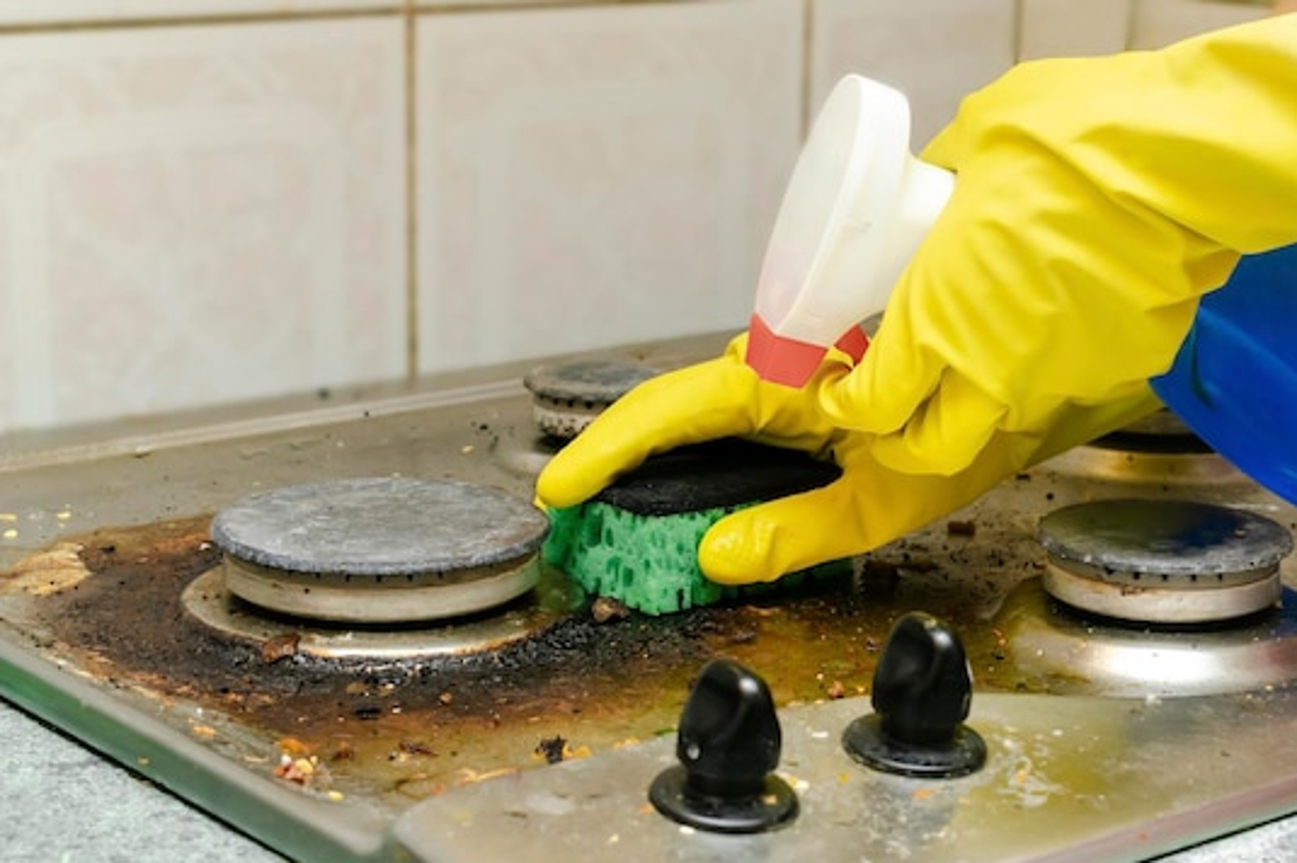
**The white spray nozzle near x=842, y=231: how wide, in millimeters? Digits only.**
38

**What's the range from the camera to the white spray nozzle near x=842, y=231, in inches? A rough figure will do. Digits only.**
39

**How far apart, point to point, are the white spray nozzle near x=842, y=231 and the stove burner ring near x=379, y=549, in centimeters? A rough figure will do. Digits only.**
16

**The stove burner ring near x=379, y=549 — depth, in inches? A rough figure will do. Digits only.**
40

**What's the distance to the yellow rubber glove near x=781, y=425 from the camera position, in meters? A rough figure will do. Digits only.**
1.08

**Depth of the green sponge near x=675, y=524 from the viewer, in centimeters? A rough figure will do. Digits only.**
104

